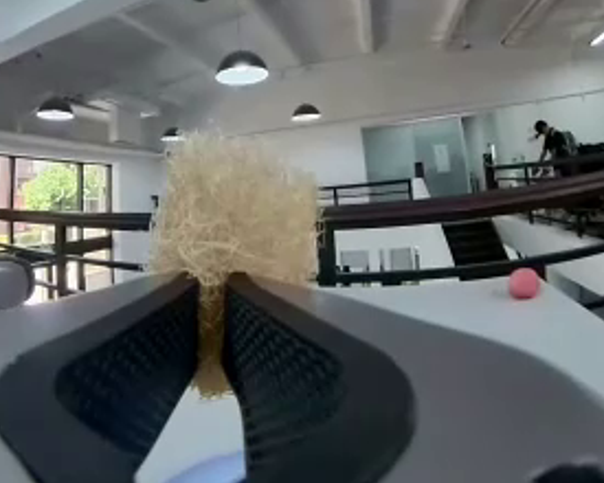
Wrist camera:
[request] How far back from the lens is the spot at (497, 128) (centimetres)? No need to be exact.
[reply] Estimated at 629cm.
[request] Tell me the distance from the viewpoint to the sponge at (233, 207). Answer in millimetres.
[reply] 110mm, roughly.
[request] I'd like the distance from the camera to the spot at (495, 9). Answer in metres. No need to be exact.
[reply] Around 4.38m.
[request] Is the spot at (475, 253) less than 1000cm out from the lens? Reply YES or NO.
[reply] YES
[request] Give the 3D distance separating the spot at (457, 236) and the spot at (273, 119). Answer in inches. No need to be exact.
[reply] About 162in, straight-line.
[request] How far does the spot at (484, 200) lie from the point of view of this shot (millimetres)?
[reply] Looks like 1065mm.
